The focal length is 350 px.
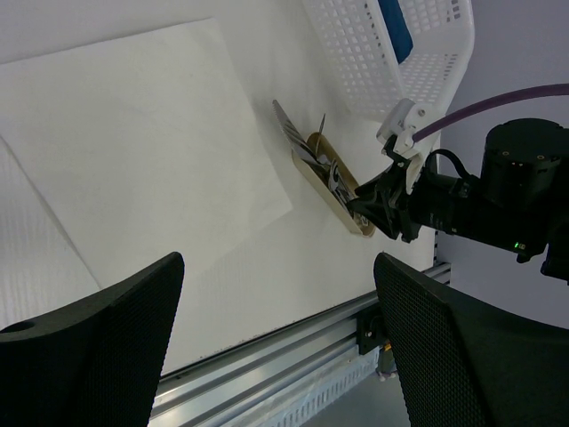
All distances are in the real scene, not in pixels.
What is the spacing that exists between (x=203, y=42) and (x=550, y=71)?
2.331 feet

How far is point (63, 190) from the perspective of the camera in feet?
0.78

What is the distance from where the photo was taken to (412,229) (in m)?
0.38

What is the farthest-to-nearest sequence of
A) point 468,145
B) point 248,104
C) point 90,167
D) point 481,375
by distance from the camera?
point 468,145
point 248,104
point 90,167
point 481,375

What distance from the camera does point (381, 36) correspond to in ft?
1.10

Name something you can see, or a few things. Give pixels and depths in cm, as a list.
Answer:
- sleeve [342,200]: 45.5 cm
- tray [400,80]: 36.2 cm
- utensils [311,151]: 40.0 cm
- napkin [134,133]: 26.9 cm

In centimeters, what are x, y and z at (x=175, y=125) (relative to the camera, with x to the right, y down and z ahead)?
(-9.3, -7.5, 29.3)

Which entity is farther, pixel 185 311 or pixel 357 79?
pixel 357 79

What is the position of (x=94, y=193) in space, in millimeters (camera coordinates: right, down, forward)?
(-138, -16, 252)

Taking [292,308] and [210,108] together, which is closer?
[210,108]

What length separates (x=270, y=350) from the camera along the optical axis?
0.40 m

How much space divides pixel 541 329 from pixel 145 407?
0.11 meters

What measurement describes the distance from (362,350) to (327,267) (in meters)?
0.17

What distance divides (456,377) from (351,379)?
508 millimetres

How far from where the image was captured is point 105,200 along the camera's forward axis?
0.843 ft

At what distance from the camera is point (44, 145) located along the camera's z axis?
0.745ft

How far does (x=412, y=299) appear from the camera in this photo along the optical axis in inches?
4.31

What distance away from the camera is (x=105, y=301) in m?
0.09
